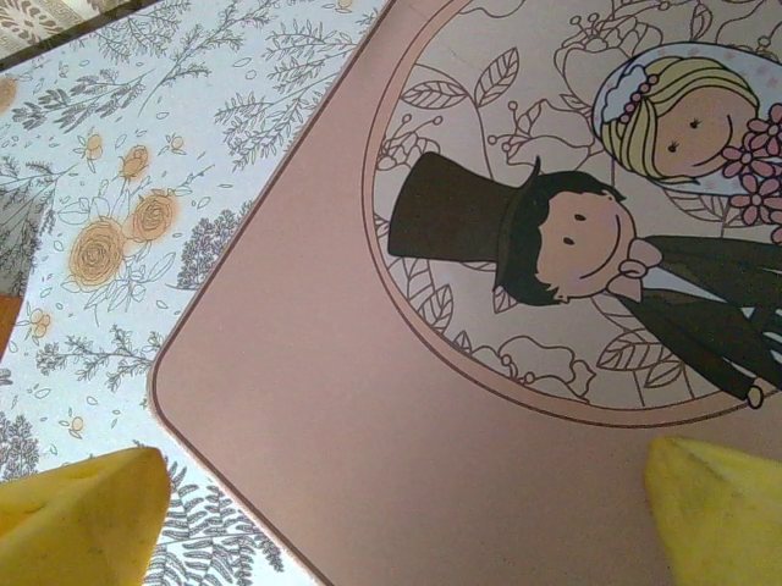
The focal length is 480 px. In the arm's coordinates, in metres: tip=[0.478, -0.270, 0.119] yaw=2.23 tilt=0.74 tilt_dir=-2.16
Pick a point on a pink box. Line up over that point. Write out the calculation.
Pink box: pixel (368, 404)
Spot straight below the gripper: (421, 460)
Gap right in the image ≈ -0.012 m
Gap up in the image ≈ 0.012 m
Image right, in the arm's axes = (cos(yaw), sin(yaw)) = (cos(2.23), sin(2.23)) = (-0.612, 0.790)
Image up, in the arm's axes = (-sin(yaw), cos(yaw)) = (-0.790, -0.612)
Move = gap right · image right + gap up · image up = -0.012 · (-0.612, 0.790) + 0.012 · (-0.790, -0.612) = (-0.002, -0.017) m
Target = tip + move = (0.478, -0.270) + (-0.002, -0.017) = (0.476, -0.287) m
Distance to move = √((-0.002)² + (-0.017)²) = 0.017 m
Lined up to begin with (within 0.02 m)? 0.017 < 0.02, so yes
